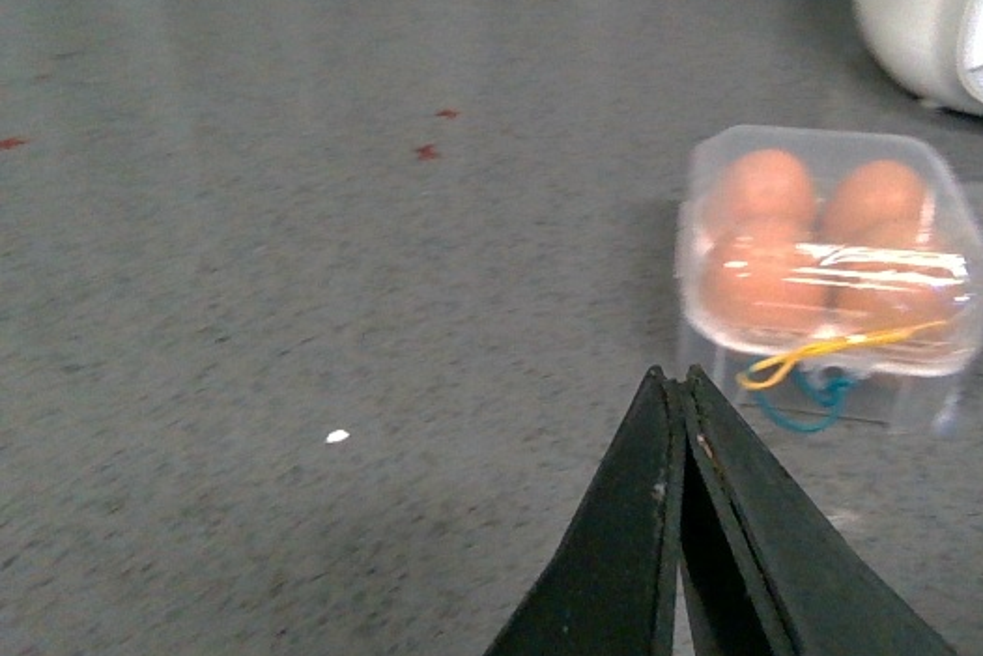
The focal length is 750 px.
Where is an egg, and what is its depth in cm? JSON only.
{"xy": [879, 193], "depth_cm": 27.3}
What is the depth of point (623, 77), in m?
0.49
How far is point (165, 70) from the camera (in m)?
0.46
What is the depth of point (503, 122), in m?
0.43
